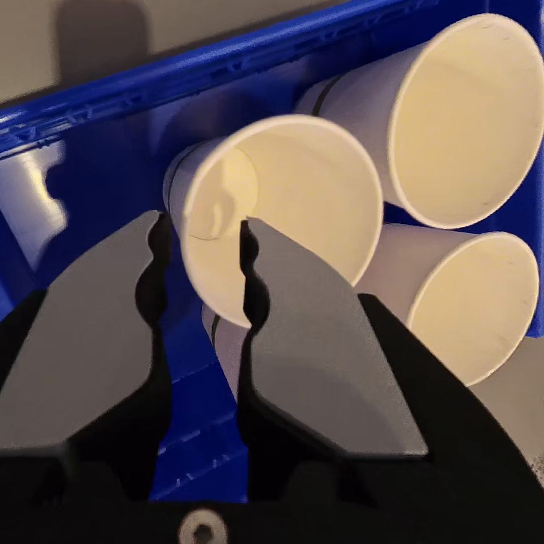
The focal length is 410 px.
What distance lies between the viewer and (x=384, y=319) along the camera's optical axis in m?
0.093

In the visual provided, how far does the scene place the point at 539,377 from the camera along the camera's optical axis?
56.1 cm

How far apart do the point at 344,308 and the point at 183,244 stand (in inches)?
2.95

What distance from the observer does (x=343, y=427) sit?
70 millimetres

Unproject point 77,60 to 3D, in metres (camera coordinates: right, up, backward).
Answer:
(-0.107, 0.117, -0.203)

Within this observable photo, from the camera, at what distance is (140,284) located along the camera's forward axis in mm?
92

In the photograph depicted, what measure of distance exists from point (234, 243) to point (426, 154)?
10.5 cm

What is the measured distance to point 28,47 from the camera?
0.190 meters

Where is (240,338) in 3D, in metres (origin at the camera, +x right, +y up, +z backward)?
(-0.019, -0.033, -0.212)

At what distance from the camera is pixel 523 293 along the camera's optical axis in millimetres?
251

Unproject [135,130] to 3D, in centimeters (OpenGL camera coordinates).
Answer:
(-8.2, 8.4, -22.7)

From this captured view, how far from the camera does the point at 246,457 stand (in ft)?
0.789

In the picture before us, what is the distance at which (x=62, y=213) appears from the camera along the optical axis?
223mm

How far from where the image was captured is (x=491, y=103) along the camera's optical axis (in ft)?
0.682
